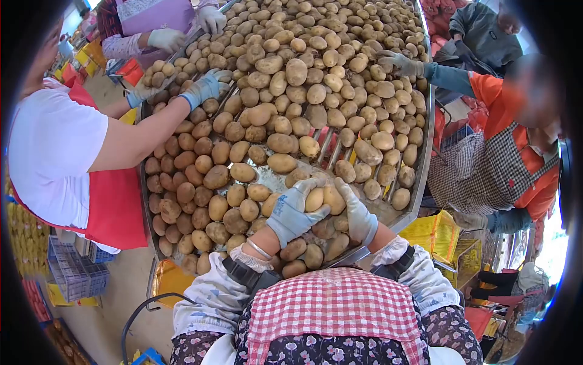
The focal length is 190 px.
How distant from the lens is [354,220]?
1.058ft

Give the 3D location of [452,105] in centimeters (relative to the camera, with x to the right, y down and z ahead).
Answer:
(214.8, -107.1, 153.7)

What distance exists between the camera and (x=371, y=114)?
473mm

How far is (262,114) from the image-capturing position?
1.424ft

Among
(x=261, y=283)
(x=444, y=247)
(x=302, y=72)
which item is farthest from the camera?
(x=444, y=247)

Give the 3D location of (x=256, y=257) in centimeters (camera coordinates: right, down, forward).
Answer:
(-5.5, 12.0, 29.9)

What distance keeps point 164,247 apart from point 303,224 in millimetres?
409

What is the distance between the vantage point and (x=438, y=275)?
0.778 feet

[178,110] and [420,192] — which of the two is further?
[420,192]

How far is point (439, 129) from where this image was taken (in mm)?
687

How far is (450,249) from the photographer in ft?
1.846

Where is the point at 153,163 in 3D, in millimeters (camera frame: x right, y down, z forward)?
(-400, -72, 441)

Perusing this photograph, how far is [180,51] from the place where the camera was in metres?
0.479

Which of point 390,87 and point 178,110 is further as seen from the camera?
point 390,87

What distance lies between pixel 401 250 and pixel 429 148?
0.392m

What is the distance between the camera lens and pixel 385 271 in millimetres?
280

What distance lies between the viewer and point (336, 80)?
451 mm

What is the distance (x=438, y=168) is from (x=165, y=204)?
3.815 ft

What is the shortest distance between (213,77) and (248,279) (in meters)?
0.523

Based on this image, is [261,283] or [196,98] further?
[196,98]

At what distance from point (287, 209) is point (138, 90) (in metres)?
0.559

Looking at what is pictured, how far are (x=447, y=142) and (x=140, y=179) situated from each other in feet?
5.959

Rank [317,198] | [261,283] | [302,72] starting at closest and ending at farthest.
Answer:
[261,283], [317,198], [302,72]
